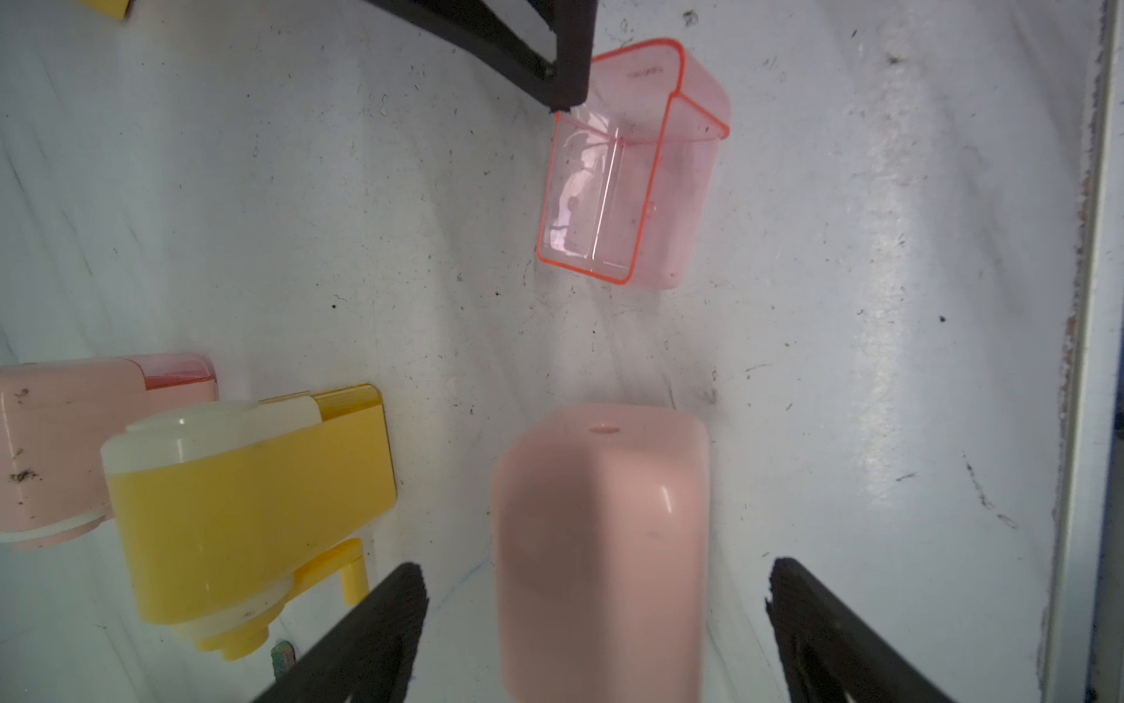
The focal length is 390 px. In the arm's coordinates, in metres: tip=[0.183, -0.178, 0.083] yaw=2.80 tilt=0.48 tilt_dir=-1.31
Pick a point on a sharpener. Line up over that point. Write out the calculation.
Sharpener: at (599, 517)
Where the gripper would land: (575, 574)
Offset right in the picture ~ 0.008 m
Offset up in the picture ~ 0.018 m
Picture right, in the arm's axes = (cos(yaw), sin(yaw)) = (cos(2.80), sin(2.80)) = (-0.942, 0.335)
Picture up, in the arm's axes = (-sin(yaw), cos(yaw)) = (-0.335, -0.942)
Move = offset right * picture right + offset up * picture up = 0.008 * (-0.942, 0.335) + 0.018 * (-0.335, -0.942) = (-0.014, -0.014) m
New position = tip + move = (0.183, -0.178) + (-0.014, -0.014) = (0.169, -0.192) m
Length of the move = sqrt((-0.014)**2 + (-0.014)**2) = 0.01980 m
Lined up already (within 0.02 m)? 0.01980 < 0.02, so yes
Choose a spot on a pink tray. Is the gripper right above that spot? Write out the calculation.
Pink tray: at (614, 200)
Where the gripper would land: (575, 574)
Offset right in the picture ~ -0.004 m
Offset up in the picture ~ 0.101 m
Picture right, in the arm's axes = (cos(yaw), sin(yaw)) = (cos(2.80), sin(2.80)) = (-0.942, 0.335)
Picture up, in the arm's axes = (-sin(yaw), cos(yaw)) = (-0.335, -0.942)
Move = offset right * picture right + offset up * picture up = -0.004 * (-0.942, 0.335) + 0.101 * (-0.335, -0.942) = (-0.030, -0.096) m
New position = tip + move = (0.183, -0.178) + (-0.030, -0.096) = (0.153, -0.274) m
Length of the move = sqrt((-0.030)**2 + (-0.096)**2) = 0.101 m
Lined up (within 0.02 m)? 0.101 >= 0.02, so no
